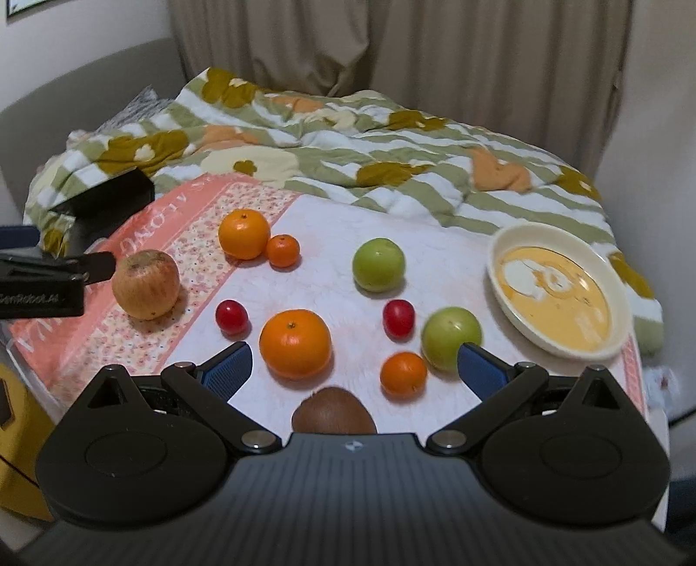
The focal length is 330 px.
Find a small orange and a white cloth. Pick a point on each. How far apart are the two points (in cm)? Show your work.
Small orange: at (403, 375), depth ~ 23.4 cm
White cloth: at (331, 270), depth ~ 34.7 cm
Difference in the image plane ~ 9.9 cm
Depth difference = 34.7 - 23.4 = 11.3 cm
Distance = sqrt(difference in the image plane**2 + depth difference**2) = sqrt(9.9**2 + 11.3**2) = 15.0 cm
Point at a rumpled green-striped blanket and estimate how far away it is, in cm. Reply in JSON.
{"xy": [339, 144], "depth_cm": 92.8}
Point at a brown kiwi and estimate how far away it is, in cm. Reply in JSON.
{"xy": [334, 417], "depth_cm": 19.9}
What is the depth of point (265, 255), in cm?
35.8
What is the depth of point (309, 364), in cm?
23.7
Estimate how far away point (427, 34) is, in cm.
109.6
